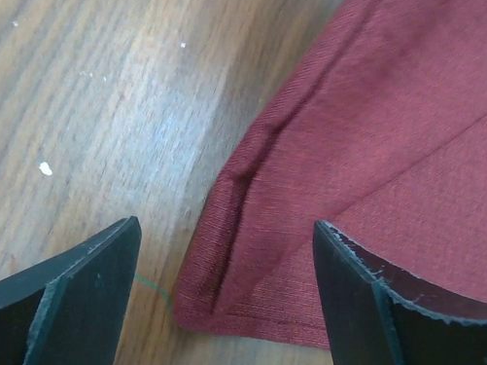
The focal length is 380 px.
> The cloth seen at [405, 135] sideways from the fingers: how far?
Right: 3.8 inches
> How far ahead of your fingertips is the cloth, counting only the way the gripper faces?
2.7 inches
